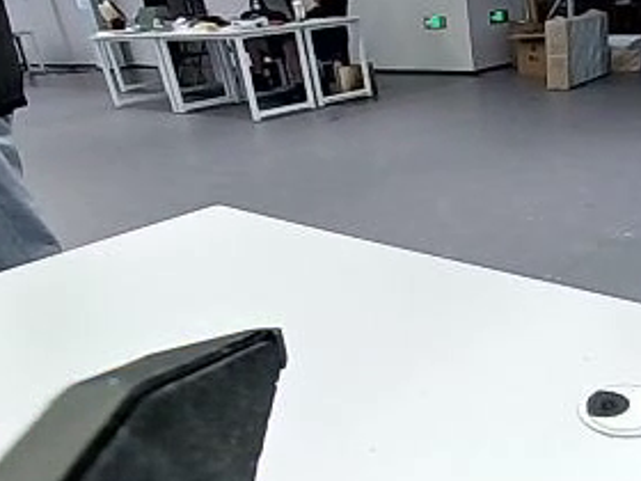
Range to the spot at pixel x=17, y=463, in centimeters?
6.8 cm.

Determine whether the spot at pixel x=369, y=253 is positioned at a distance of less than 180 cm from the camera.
Yes.

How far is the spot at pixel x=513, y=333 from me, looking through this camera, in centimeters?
50.6 cm.

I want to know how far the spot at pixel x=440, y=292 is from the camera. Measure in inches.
23.8 in.

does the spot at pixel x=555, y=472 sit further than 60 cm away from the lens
No.

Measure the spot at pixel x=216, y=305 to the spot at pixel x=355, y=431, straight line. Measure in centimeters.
27.6 cm.

